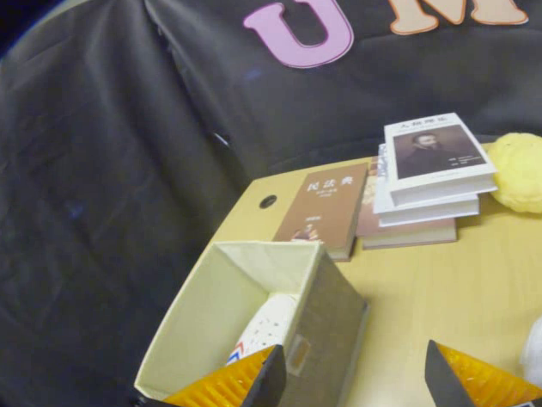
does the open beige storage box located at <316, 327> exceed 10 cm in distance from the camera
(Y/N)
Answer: Y
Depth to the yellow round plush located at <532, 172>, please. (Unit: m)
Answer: Roughly 0.285 m from the viewpoint.
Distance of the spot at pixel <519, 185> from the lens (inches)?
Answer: Estimated at 12.0 in.
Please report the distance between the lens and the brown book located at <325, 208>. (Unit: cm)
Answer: Somewhere near 57.4 cm.
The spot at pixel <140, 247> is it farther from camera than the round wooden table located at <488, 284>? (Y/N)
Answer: Y
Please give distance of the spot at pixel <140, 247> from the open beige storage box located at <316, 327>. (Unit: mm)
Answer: Close to 782 mm.
